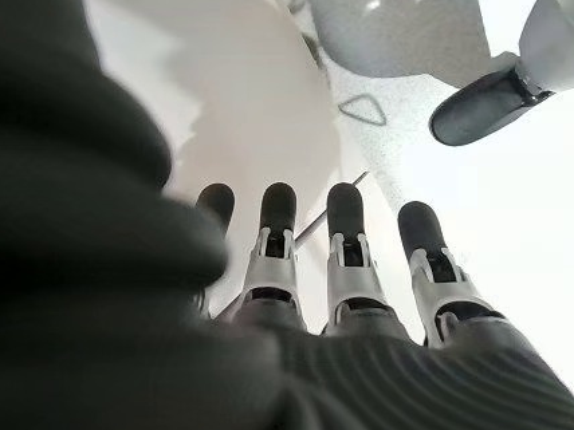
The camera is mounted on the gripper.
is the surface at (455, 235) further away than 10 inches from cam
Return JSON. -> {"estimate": true}
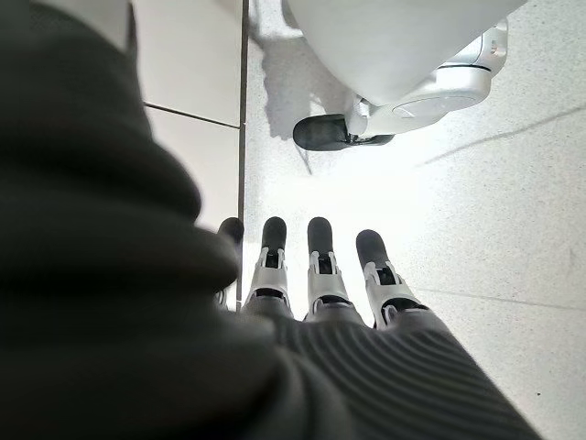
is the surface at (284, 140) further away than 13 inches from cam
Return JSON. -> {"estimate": true}
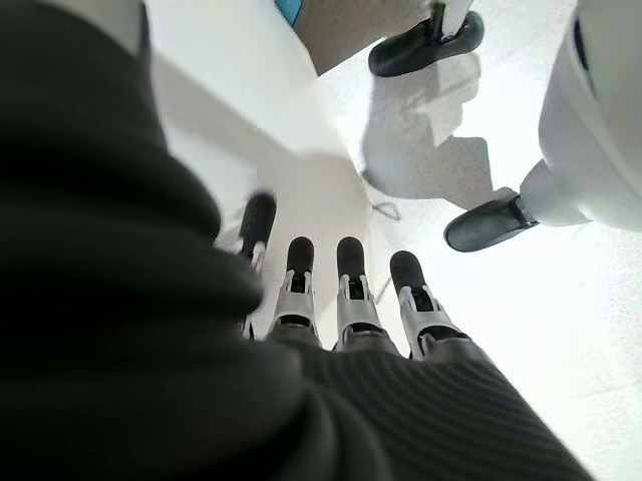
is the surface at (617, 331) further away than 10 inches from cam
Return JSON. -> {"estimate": true}
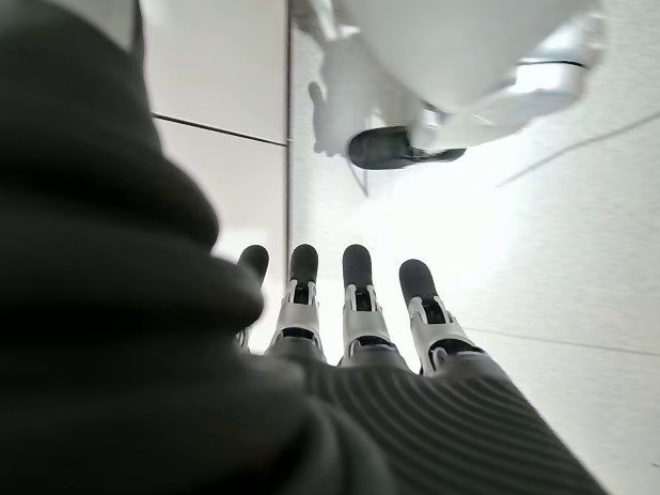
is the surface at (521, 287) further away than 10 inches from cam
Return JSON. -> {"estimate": true}
